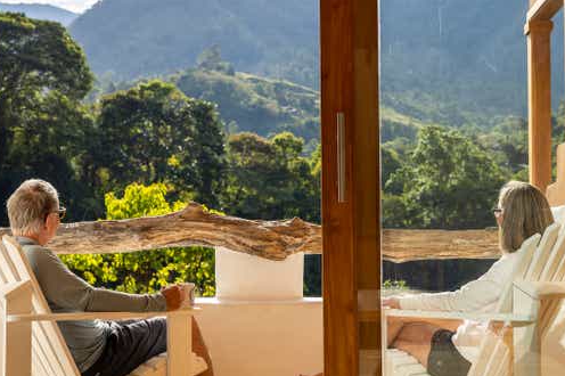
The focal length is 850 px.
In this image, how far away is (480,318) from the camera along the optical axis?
277 centimetres

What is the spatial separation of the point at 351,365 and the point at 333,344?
89 millimetres

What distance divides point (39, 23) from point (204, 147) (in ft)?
13.6

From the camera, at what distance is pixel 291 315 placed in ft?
14.0

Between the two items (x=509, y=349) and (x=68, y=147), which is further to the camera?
(x=68, y=147)

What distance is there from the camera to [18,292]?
10.8 ft

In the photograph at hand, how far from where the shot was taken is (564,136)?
278 centimetres

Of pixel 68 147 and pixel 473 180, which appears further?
pixel 68 147

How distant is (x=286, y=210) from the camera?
16.8 meters

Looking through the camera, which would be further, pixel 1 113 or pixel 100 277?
pixel 1 113

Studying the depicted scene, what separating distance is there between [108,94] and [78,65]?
0.86m

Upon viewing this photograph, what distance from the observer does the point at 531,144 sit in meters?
2.81

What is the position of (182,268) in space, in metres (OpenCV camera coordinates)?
(-1.40, 1.13, 12.04)

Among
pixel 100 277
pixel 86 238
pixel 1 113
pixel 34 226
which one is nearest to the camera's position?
pixel 34 226

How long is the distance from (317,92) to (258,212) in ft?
9.07

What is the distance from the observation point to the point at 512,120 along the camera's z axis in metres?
2.82

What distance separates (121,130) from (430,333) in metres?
14.9

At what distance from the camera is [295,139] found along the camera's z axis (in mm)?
17238

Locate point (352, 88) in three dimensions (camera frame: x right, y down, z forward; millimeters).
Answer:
(230, -327, 2796)

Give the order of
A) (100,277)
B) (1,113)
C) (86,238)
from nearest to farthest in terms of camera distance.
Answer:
1. (86,238)
2. (100,277)
3. (1,113)

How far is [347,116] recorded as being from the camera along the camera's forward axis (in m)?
2.78

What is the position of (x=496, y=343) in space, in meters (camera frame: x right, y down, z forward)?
(0.70, 0.51, 2.76)

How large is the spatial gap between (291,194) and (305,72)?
110 inches
